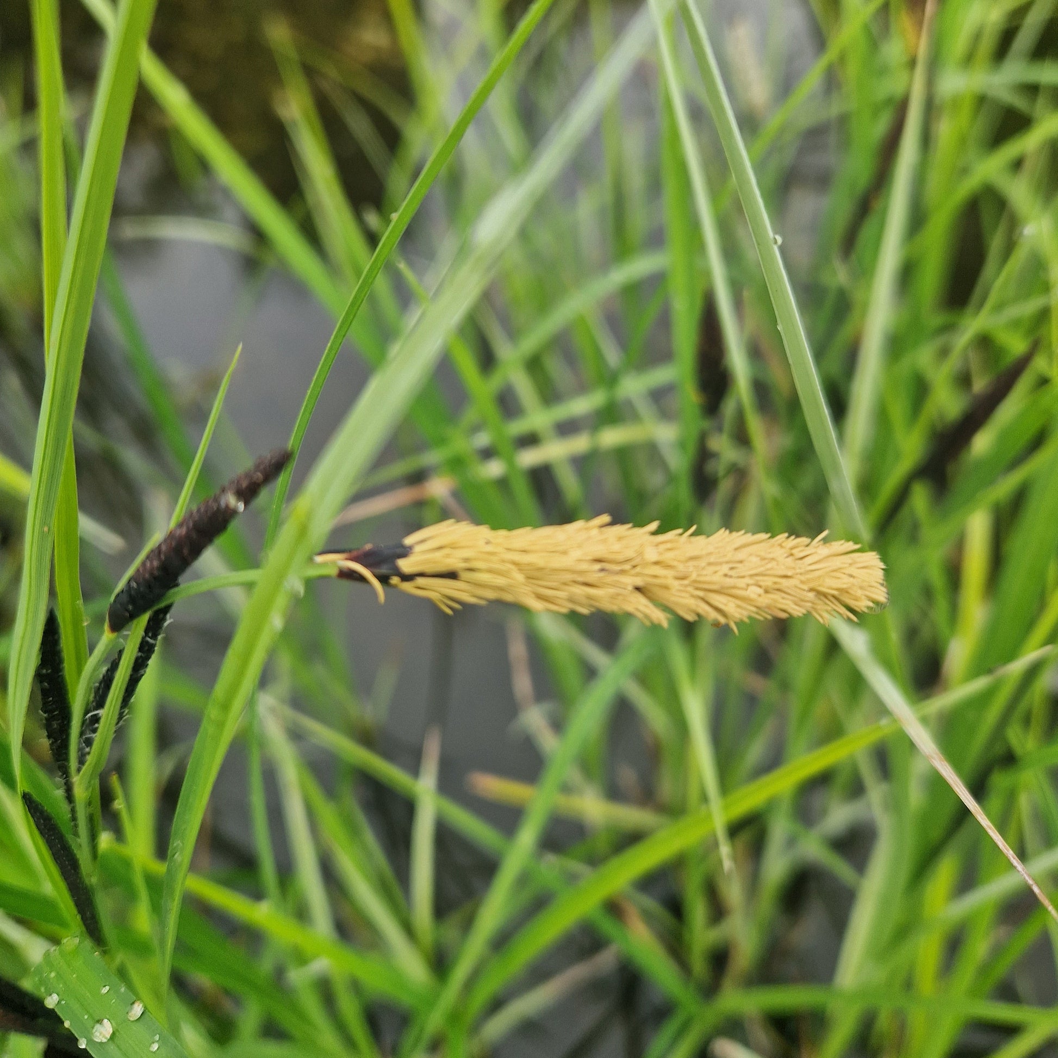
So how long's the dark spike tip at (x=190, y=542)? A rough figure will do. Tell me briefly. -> 2 centimetres end to end.
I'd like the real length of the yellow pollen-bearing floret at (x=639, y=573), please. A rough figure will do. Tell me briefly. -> close to 4 centimetres
